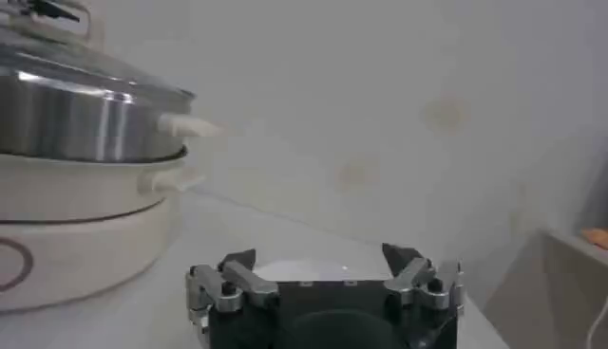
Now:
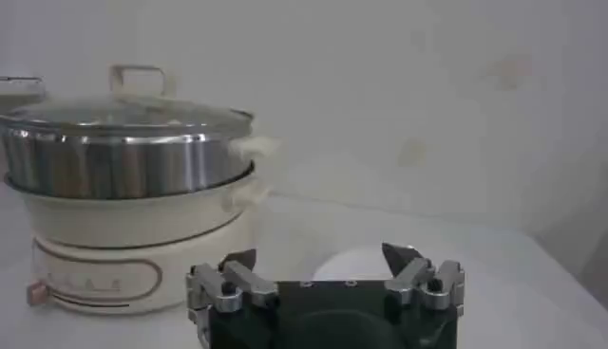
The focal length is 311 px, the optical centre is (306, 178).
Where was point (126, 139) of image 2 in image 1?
[19, 74]
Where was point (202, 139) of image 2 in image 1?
[128, 101]
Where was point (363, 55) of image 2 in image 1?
[321, 68]
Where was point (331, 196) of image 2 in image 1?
[263, 206]
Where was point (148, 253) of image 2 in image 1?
[18, 232]
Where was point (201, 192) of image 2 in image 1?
[114, 166]
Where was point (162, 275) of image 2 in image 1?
[34, 262]
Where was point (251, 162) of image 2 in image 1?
[182, 147]
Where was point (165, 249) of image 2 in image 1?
[45, 231]
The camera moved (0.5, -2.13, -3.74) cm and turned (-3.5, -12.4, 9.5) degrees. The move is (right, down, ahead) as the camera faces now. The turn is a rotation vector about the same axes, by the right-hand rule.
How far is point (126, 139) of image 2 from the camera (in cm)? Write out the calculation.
In image 1: (19, 74)
Lens distortion: small
With the camera's turn undone = (19, 74) rotated by (3.5, 12.4, -9.5) degrees = (109, 108)
Disparity in y = 108 − 139 = -31 px
Pixels from centre = 108 − 178 = -70 px
Depth = (focal length × move down − pixels from centre × move ahead) ÷ disparity = (311 × (-2.13) − (-70) × (-3.74)) ÷ (-31) = (-662.43 − 261.8) ÷ (-31) = -924.23 ÷ (-31) = 29.8 cm
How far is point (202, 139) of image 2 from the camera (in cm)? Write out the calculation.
In image 1: (128, 101)
Lens distortion: small
With the camera's turn undone = (128, 101) rotated by (3.5, 12.4, -9.5) degrees = (196, 112)
Disparity in y = 112 − 139 = -27 px
Pixels from centre = 112 − 178 = -66 px
Depth = (focal length × move down − pixels from centre × move ahead) ÷ disparity = (311 × (-2.13) − (-66) × (-3.74)) ÷ (-27) = (-662.43 − 246.84) ÷ (-27) = -909.27 ÷ (-27) = 33.7 cm
